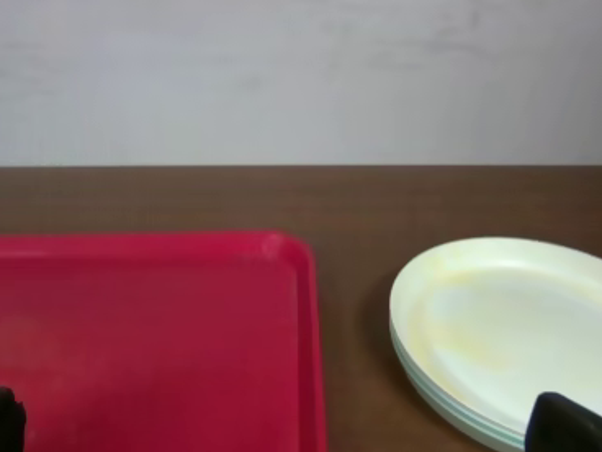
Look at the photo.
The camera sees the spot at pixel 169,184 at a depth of 58.2 cm.
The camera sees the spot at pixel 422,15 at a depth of 53.9 cm.
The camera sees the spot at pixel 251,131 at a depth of 60.7 cm.
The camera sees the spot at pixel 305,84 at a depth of 57.8 cm.
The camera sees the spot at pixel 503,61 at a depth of 55.8 cm.
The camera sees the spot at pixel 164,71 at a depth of 57.7 cm.
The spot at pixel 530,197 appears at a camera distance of 54.5 cm.
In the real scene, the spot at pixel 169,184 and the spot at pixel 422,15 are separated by 31.9 cm, point to point.
